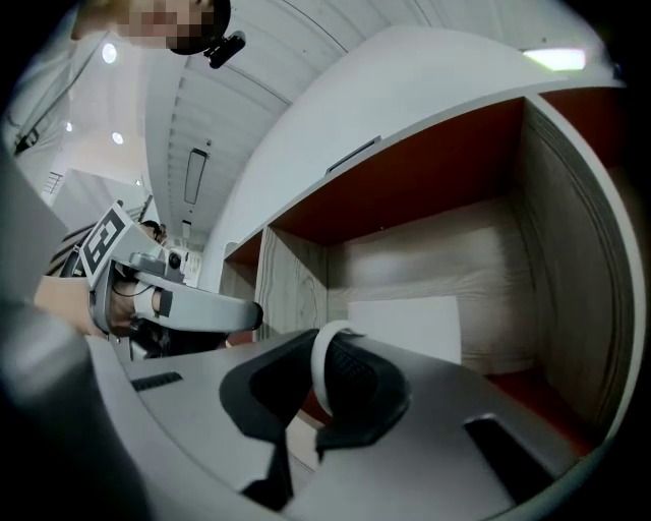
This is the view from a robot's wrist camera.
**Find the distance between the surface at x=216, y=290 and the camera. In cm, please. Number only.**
115.4

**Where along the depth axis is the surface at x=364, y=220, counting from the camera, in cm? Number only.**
20.3

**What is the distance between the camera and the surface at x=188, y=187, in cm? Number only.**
164.0

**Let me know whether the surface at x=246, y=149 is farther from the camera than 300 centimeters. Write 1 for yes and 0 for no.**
0

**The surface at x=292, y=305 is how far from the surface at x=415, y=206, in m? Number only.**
0.215

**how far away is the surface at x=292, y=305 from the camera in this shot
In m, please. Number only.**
0.222

